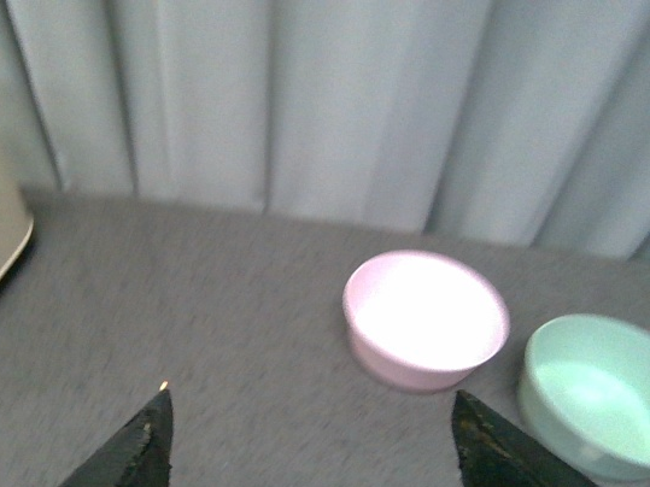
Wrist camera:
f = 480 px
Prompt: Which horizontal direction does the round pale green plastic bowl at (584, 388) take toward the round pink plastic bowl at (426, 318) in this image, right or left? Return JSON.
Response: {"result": "left"}

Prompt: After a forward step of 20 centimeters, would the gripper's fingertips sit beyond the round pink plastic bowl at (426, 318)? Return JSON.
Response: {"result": false}

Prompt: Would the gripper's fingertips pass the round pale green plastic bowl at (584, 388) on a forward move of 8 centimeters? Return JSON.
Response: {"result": false}

